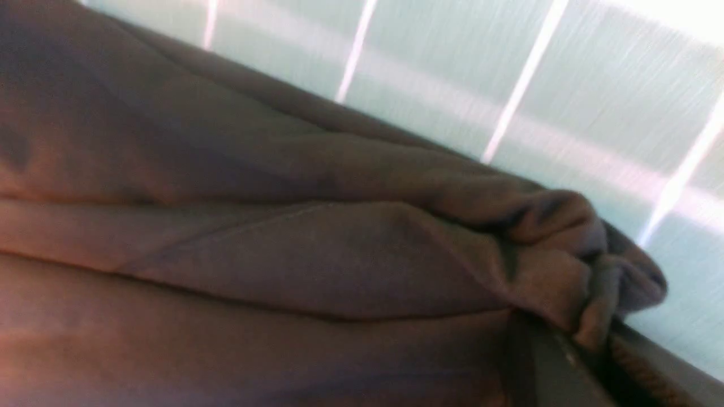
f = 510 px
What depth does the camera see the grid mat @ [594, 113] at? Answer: 13.1 centimetres, roughly.
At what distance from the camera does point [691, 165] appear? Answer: It's about 12.6 centimetres away.
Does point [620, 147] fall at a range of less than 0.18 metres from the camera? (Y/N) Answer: Y.
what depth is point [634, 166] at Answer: 13.0 centimetres.
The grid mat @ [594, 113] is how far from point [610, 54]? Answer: Estimated: 1.5 centimetres.
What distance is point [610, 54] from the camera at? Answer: That's 12.7 centimetres.
